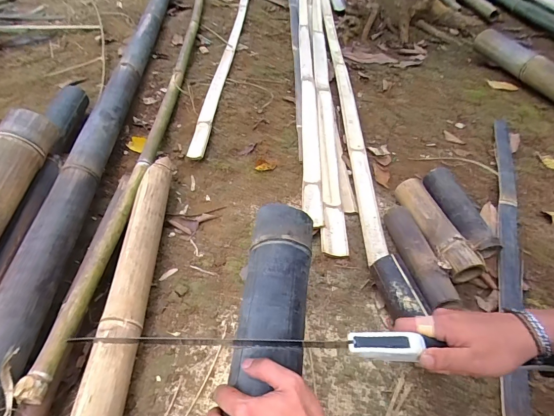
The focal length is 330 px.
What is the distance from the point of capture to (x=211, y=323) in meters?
0.60

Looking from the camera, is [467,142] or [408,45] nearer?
[467,142]

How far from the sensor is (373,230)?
73.8cm

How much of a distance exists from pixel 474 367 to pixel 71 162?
812 millimetres

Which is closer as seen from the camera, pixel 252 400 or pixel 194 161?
pixel 252 400

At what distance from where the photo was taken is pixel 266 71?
1.28 meters

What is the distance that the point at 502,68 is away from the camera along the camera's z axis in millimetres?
1176

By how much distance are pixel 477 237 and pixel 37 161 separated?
89.8 centimetres

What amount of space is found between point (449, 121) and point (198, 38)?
3.815ft

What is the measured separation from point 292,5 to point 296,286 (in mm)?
1816

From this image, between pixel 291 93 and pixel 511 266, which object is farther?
pixel 291 93

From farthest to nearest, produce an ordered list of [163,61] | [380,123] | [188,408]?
[163,61]
[380,123]
[188,408]

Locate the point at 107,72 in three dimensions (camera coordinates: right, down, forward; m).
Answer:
(-0.654, -0.519, 1.287)

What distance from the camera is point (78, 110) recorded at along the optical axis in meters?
0.97

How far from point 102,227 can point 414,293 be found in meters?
0.61

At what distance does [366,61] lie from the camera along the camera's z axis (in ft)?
4.40

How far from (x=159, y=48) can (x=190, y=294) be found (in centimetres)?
127.1

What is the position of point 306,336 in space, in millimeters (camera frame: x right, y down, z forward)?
(53, 225, 582)

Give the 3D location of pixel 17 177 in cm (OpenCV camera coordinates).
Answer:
(-48.3, -5.6, 62.4)

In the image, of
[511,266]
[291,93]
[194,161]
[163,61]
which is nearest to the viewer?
[511,266]

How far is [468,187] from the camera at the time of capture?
2.752 ft

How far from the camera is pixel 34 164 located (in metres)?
0.66

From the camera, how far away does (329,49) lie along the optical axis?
133.4cm
